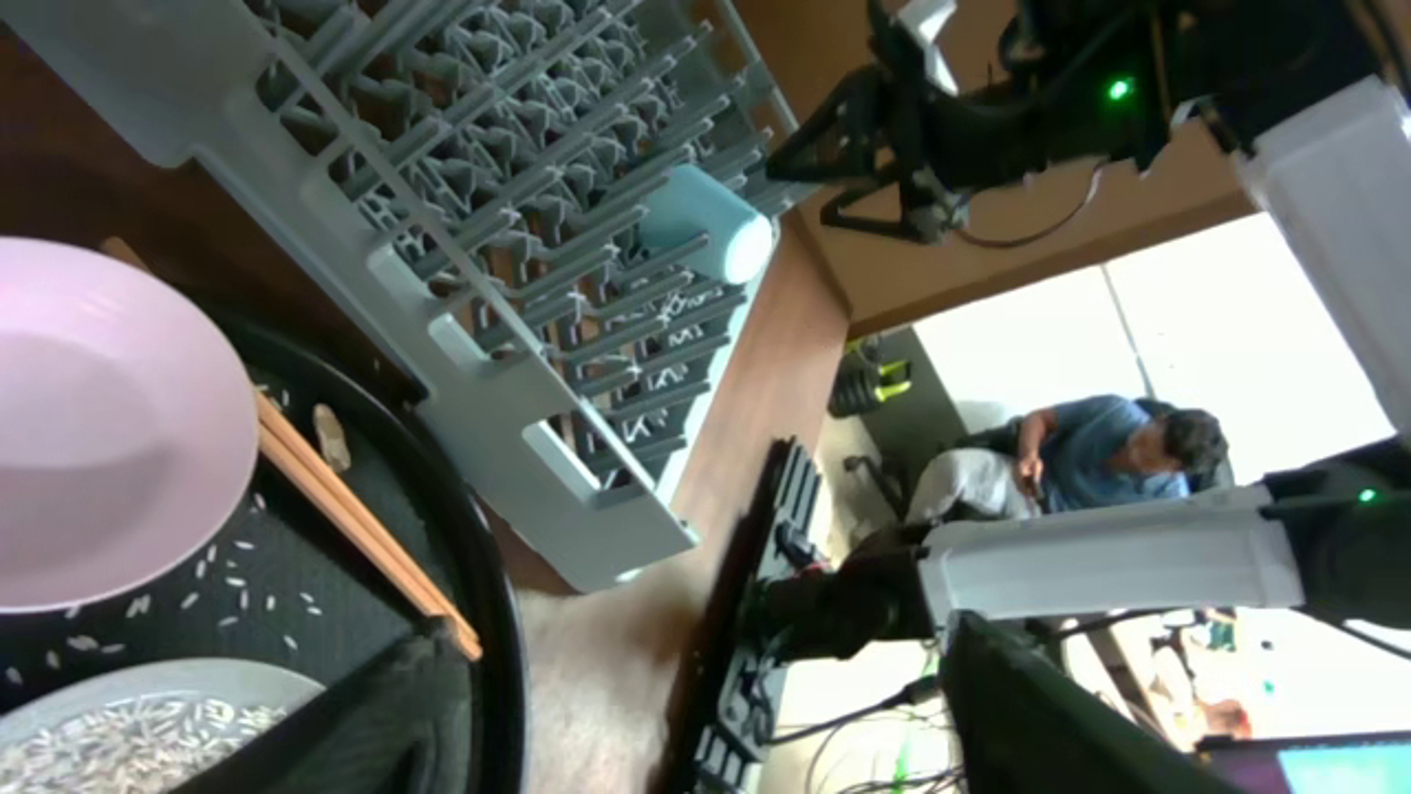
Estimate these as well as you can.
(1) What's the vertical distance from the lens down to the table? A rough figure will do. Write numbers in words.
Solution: thirty-four centimetres
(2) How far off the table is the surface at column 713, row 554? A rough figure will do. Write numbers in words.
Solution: zero centimetres
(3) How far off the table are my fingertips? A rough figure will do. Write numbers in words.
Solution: twenty-eight centimetres
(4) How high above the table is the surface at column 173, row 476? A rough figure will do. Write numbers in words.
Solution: two centimetres
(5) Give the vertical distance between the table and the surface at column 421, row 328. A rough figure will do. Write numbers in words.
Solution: five centimetres
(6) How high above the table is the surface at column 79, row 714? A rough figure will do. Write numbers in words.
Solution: two centimetres
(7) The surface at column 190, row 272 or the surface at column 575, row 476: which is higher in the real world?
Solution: the surface at column 575, row 476
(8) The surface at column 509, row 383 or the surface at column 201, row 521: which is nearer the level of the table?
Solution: the surface at column 201, row 521
